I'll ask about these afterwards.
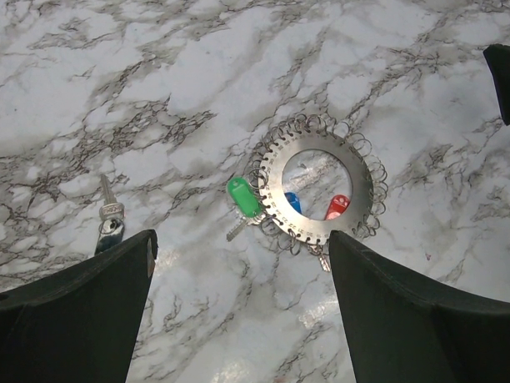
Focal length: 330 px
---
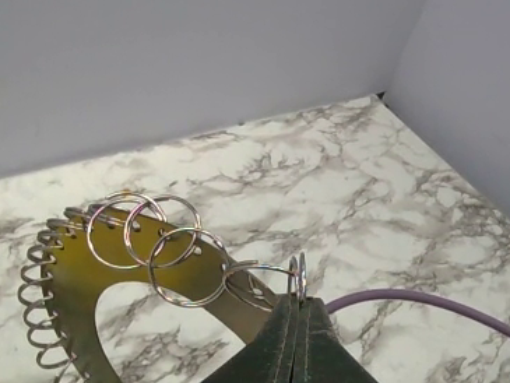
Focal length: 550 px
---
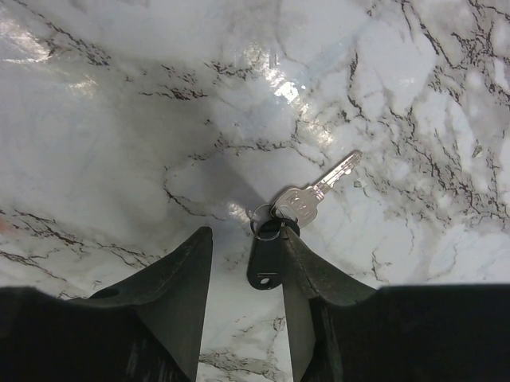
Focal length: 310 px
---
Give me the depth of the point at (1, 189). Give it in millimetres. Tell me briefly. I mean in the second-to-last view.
Looks like 711 millimetres.

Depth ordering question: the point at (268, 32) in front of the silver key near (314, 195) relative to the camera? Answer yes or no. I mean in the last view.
yes

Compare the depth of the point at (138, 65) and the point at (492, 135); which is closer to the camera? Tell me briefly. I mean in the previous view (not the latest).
The point at (138, 65), I think.

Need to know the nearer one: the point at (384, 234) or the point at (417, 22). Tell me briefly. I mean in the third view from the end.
Should be the point at (384, 234).

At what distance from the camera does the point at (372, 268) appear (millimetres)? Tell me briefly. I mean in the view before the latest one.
It's about 745 millimetres away.

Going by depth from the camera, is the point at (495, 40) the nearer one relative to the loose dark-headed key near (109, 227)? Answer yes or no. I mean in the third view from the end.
no

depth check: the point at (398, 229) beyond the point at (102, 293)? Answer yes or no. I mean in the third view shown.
yes

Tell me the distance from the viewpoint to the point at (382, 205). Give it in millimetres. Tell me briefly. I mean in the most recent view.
Maybe 170 millimetres.

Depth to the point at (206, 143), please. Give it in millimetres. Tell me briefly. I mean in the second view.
The point at (206, 143) sits about 860 millimetres away.

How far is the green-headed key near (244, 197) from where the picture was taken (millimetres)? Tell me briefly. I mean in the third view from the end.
360 millimetres.

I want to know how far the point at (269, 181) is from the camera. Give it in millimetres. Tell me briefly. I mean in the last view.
It's roughly 147 millimetres from the lens.

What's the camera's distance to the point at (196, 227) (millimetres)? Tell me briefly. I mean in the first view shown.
Its depth is about 349 millimetres.

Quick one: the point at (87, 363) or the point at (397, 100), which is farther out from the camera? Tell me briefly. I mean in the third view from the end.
The point at (397, 100) is the more distant one.

